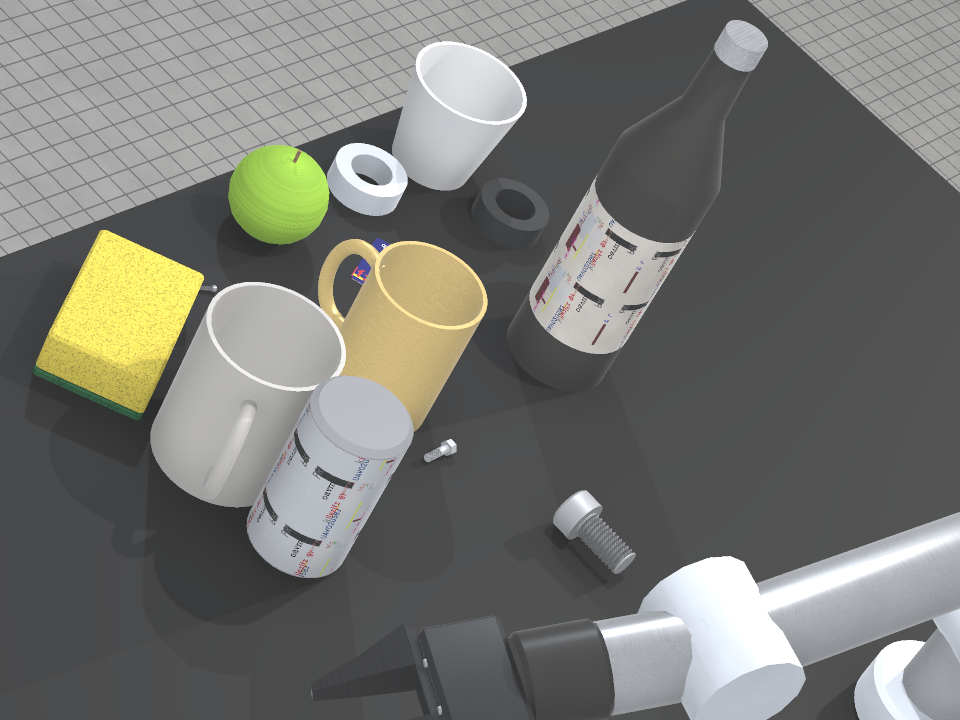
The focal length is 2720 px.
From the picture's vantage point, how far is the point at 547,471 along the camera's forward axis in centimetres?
183.5

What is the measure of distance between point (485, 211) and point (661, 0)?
1.711 meters

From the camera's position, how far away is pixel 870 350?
2.075m

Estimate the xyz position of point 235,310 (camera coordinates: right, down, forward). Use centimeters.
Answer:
(-15.2, -3.1, 168.9)

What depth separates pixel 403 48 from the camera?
10.896ft

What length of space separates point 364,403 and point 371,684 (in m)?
0.196

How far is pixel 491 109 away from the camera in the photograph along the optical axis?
79.09 inches

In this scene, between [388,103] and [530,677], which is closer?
[530,677]

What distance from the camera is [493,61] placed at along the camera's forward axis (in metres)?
1.999

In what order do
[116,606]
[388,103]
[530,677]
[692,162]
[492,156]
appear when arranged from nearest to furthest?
[530,677] < [116,606] < [692,162] < [492,156] < [388,103]

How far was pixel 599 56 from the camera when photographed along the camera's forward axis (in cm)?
220.3

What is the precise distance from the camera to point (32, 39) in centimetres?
305.1

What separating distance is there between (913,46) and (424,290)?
2.144 meters

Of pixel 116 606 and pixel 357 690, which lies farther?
pixel 116 606

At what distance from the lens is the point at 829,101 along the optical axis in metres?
2.294

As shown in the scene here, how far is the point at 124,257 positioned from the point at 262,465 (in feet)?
0.598

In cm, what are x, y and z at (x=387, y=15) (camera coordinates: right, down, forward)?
(-11.4, -42.5, 335.5)
